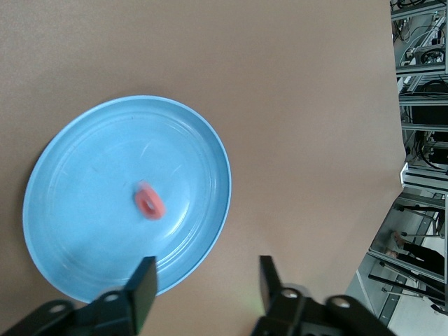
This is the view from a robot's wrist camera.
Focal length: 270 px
<question>Before approaching the blue plate at 85,279, how far must I move horizontally and vertically to be lined up?
1. 0.11 metres to the left; 0.05 metres up 2. 0.11 metres to the left; 0.05 metres down 3. 0.11 metres to the right; 0.05 metres up 4. 0.11 metres to the right; 0.05 metres down</question>
<answer>2</answer>
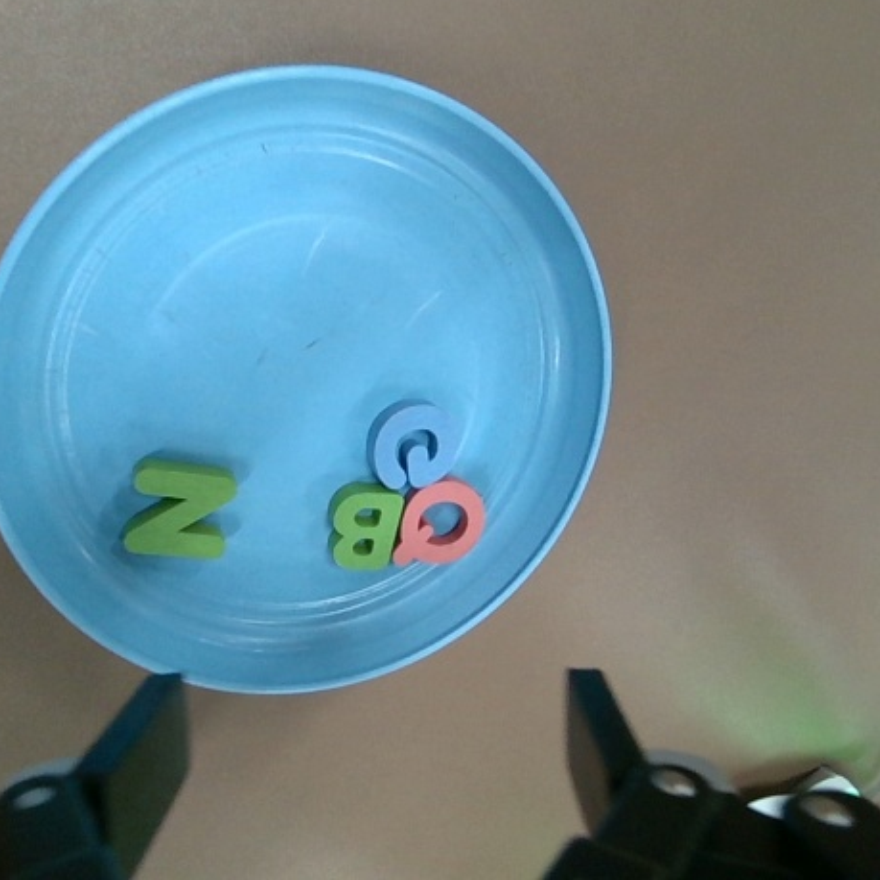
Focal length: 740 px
<question>Before approaching the blue plate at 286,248, how far must I move horizontally and vertically to be lined up?
1. 0.03 metres to the right; 0.11 metres down 2. 0.03 metres to the left; 0.11 metres down 3. 0.03 metres to the left; 0.11 metres up 4. 0.03 metres to the right; 0.11 metres up</question>
<answer>3</answer>
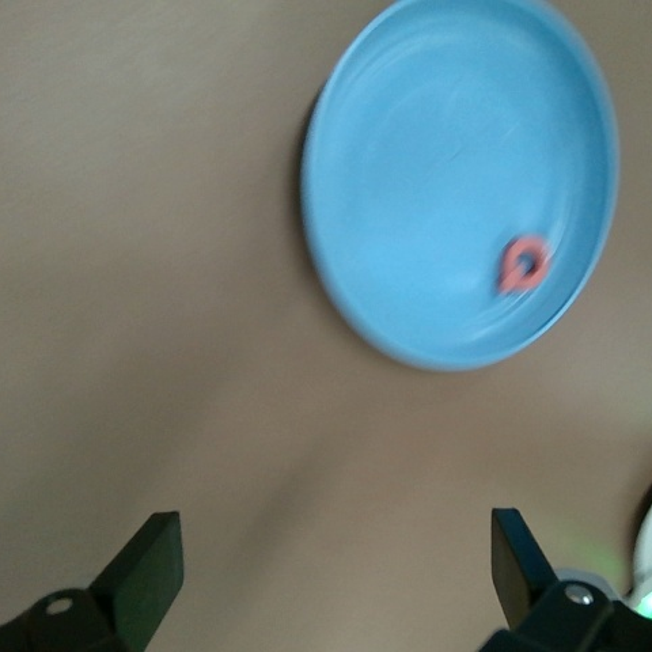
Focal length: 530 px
<question>Before approaching the blue plate at 395,177, how far must I move horizontally and vertically to be lined up?
1. 0.03 metres to the left; 0.13 metres up 2. 0.03 metres to the right; 0.13 metres down 3. 0.03 metres to the left; 0.13 metres down 4. 0.03 metres to the right; 0.13 metres up</question>
<answer>4</answer>
